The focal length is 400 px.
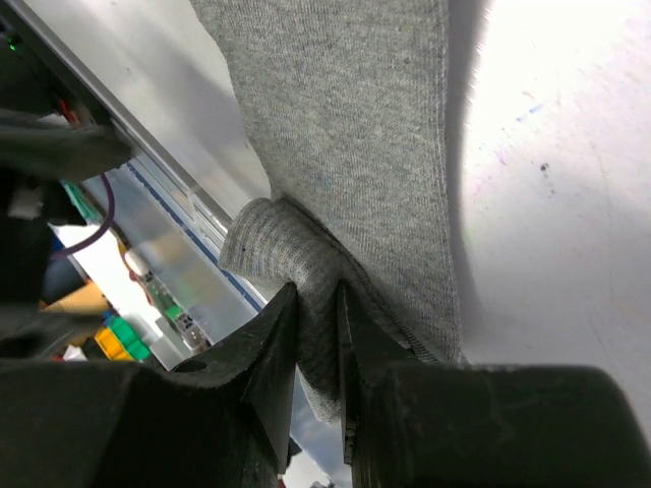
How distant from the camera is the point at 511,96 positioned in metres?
0.07

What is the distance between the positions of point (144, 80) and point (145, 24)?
0.04 metres

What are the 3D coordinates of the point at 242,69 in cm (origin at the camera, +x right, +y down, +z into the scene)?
(-2.7, -5.0, 11.6)

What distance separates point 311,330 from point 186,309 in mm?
619

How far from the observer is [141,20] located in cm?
16.5

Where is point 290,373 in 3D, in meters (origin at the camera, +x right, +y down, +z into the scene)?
(-0.014, 0.042, 0.127)

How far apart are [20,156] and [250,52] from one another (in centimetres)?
8.3

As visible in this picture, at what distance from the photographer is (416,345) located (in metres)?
0.14

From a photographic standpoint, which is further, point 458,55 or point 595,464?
point 458,55

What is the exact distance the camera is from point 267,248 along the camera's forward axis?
0.452 feet

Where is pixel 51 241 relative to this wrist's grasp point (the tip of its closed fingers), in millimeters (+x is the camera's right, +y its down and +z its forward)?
(-118, -19, 23)

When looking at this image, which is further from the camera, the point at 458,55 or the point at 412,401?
the point at 458,55

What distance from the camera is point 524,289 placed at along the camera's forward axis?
0.325 feet

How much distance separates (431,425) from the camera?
32 mm

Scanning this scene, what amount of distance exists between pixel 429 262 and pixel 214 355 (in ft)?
0.20

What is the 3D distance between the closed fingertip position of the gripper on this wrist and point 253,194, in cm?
6.6

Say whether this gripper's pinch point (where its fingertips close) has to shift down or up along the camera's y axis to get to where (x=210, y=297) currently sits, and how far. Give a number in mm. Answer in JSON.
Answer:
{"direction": "down", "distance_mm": 45}

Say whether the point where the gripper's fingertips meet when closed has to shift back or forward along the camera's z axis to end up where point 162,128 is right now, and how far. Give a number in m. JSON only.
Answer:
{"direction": "forward", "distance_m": 0.081}

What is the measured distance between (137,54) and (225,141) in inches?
2.61

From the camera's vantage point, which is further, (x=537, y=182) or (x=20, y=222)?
(x=20, y=222)

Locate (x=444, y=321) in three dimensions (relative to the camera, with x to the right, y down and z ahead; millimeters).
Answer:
(33, 24, 118)

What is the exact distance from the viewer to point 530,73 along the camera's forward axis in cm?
6.8

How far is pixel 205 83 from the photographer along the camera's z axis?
158 millimetres

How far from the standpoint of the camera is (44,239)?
17.0 centimetres

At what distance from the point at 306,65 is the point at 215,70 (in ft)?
0.21

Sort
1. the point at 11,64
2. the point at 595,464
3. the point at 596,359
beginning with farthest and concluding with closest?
the point at 11,64
the point at 596,359
the point at 595,464

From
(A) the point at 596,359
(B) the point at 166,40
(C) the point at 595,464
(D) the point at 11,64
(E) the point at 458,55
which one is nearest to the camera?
(C) the point at 595,464
